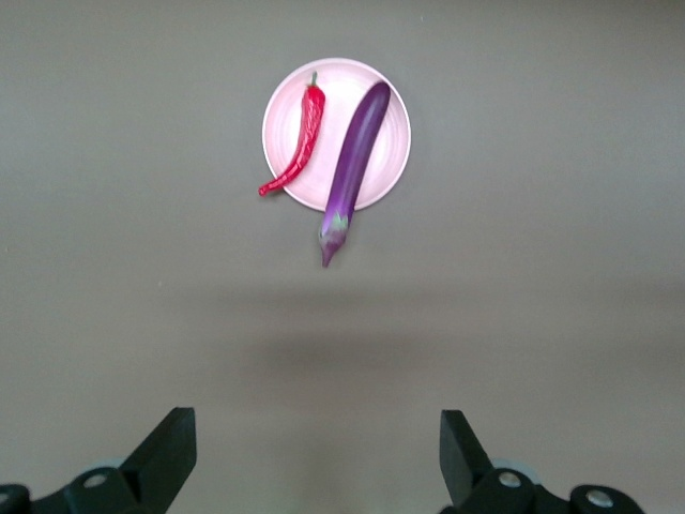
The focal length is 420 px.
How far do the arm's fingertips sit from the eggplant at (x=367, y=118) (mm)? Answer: 444
